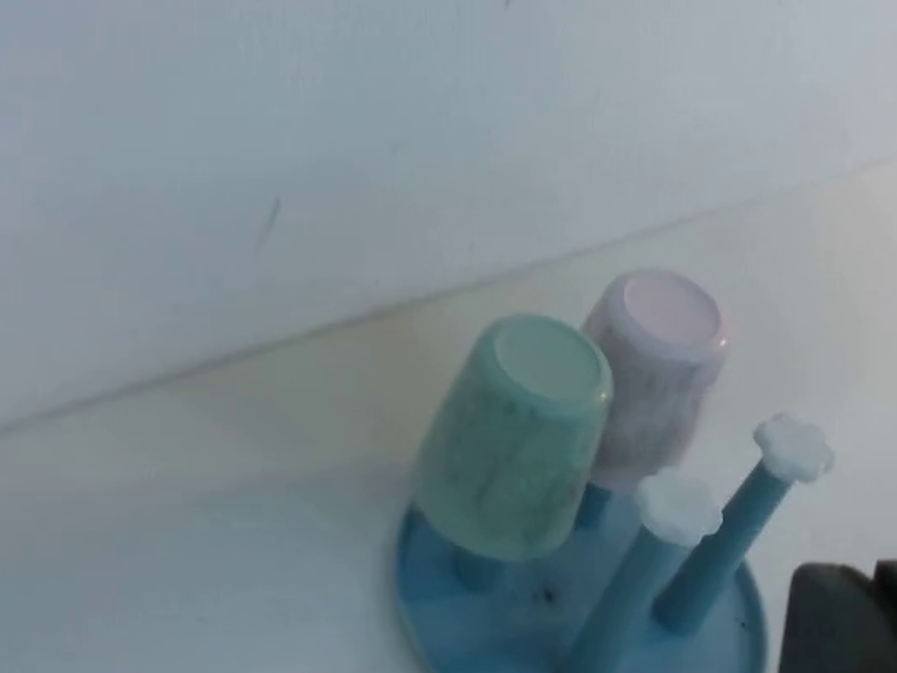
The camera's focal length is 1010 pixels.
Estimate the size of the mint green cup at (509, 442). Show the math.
Actual size ≈ 11.0 cm
Edges: (476, 552), (548, 318)
Apparent size = √((548 − 476)² + (552 − 318)²) = 245 px
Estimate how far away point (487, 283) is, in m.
0.69
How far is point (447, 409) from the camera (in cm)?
42.7
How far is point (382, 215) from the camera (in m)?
0.57
